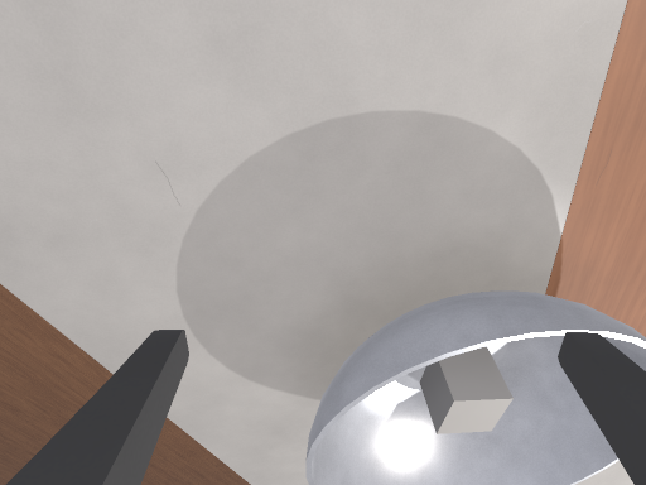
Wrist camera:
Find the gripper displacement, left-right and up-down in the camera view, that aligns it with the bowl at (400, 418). 4.1cm right / 18.4cm down.
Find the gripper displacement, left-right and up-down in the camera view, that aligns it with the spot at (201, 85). 5.7cm left / 4.2cm up.
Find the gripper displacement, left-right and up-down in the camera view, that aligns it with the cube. 6.9cm right / 12.6cm down.
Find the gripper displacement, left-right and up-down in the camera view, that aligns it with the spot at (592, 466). 15.4cm right / 18.2cm down.
